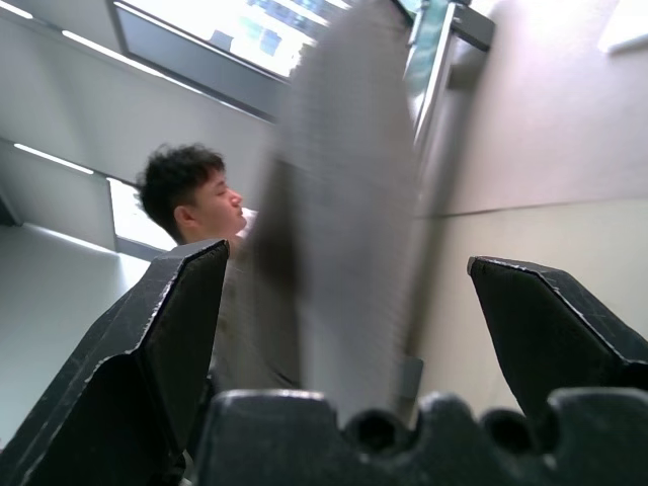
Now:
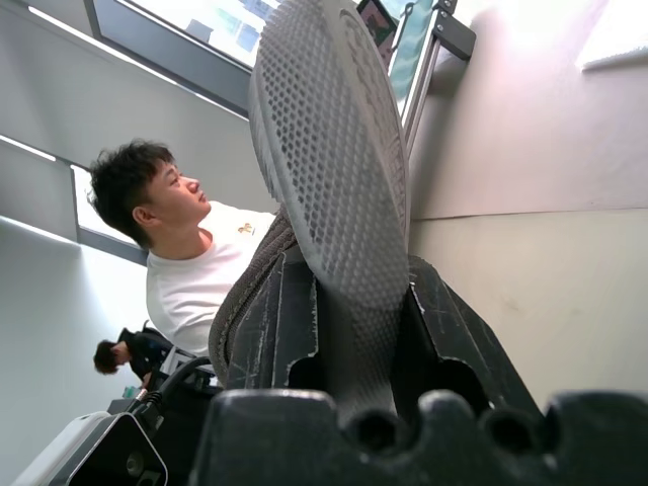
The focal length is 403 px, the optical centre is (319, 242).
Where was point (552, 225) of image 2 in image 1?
[578, 215]
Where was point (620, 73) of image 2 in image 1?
[647, 53]
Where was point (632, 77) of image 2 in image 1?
out of view
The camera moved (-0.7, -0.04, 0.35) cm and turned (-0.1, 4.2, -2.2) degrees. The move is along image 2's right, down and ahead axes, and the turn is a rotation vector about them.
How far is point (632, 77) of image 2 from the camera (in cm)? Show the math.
Same point in image 1: out of view, so can't triangulate
Estimated depth ≈ 27.5 cm
